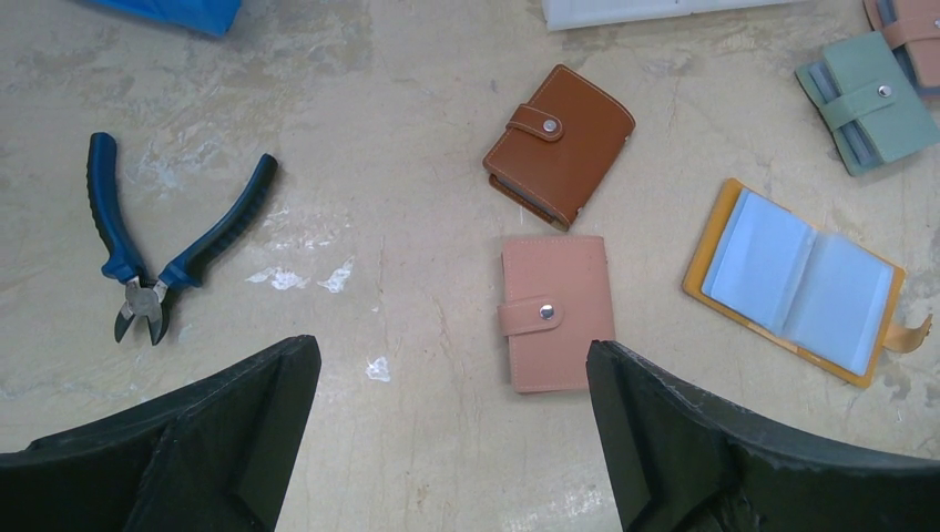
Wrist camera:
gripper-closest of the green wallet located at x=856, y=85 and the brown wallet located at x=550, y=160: the brown wallet
